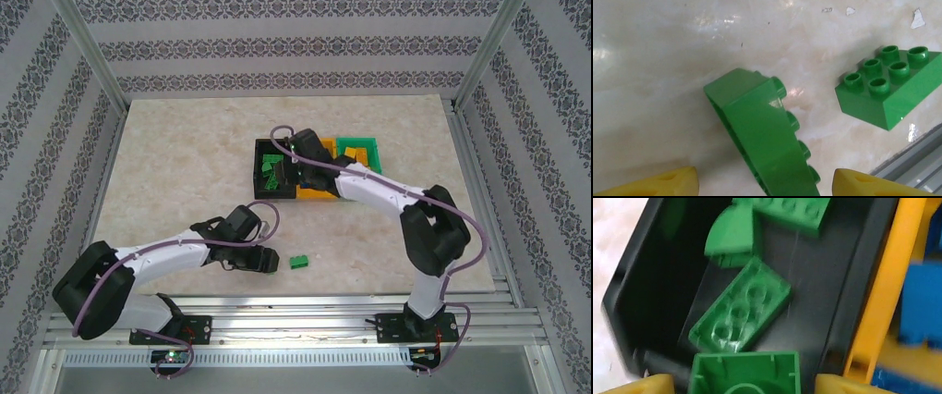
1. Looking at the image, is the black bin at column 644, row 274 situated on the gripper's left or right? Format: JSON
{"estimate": "left"}
